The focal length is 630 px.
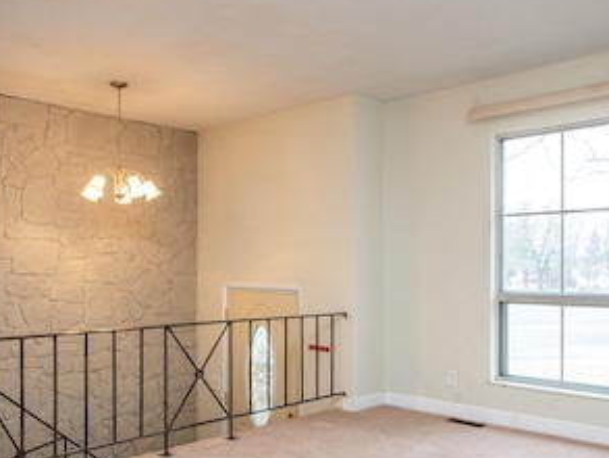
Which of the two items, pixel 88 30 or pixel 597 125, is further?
pixel 597 125

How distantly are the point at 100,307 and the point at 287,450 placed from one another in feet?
8.19

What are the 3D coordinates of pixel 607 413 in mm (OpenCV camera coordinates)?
(1945, 1194, 4071)

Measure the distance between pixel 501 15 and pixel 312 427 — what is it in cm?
285

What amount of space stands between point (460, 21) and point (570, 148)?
138 centimetres

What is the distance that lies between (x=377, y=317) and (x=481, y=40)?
7.40 feet

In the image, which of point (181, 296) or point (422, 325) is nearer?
point (422, 325)

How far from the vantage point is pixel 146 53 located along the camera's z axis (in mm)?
4051

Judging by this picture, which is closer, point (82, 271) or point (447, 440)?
point (447, 440)

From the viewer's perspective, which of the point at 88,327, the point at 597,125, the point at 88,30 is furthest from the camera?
the point at 88,327

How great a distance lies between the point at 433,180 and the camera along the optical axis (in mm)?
5038

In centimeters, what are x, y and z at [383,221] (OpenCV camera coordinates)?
(64, -4, 527)

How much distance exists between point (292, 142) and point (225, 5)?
2.16 meters

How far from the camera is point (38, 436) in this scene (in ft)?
16.3

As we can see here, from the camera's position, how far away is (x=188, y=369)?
6106mm

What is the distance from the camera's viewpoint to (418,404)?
16.3 feet

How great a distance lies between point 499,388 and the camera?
456cm

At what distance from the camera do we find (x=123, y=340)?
565 cm

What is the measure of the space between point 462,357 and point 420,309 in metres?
0.50

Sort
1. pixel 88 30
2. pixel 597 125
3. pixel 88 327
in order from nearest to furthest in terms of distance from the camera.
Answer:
pixel 88 30 → pixel 597 125 → pixel 88 327

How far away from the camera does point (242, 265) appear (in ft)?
19.2

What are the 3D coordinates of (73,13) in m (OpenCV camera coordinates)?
(-1.24, -1.13, 3.43)

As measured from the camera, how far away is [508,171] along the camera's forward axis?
477 cm
